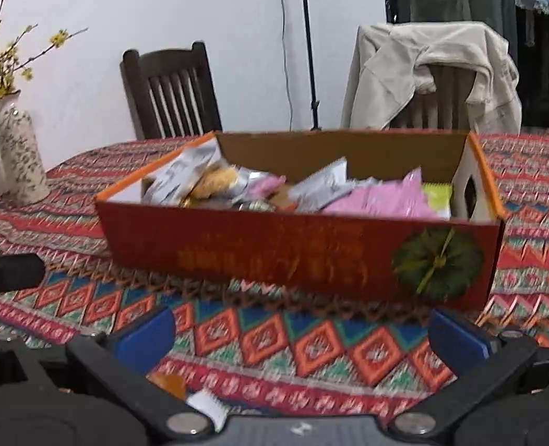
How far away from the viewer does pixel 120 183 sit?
14.15 inches

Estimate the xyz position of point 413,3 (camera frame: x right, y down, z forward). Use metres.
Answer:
(0.711, -1.161, 1.715)

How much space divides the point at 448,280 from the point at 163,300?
213mm

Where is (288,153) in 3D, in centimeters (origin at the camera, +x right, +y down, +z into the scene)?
(1.8, -8.7, 48.2)

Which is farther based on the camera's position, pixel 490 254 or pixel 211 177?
pixel 211 177

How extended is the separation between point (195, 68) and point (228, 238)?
1.104 metres

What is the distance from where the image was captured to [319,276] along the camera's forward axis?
0.883ft

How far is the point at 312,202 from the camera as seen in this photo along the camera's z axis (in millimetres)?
312

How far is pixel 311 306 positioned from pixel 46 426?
232 mm

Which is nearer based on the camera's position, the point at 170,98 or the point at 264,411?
the point at 264,411

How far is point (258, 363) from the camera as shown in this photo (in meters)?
0.228

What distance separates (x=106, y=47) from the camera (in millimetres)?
867

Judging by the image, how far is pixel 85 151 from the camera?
853mm

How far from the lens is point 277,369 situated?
0.727 ft

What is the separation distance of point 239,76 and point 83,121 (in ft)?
2.659

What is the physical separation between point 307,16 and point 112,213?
173.0 centimetres

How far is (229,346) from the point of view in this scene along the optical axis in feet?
0.803

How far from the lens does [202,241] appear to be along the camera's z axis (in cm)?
29.2

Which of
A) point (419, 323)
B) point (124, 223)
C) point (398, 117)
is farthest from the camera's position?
point (398, 117)

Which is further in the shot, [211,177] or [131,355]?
[211,177]

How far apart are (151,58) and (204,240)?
2.979ft

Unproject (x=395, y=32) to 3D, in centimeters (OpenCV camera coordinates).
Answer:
(37.6, -60.6, 108.1)

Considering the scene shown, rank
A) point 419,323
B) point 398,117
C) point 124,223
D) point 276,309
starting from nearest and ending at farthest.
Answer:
1. point 419,323
2. point 276,309
3. point 124,223
4. point 398,117
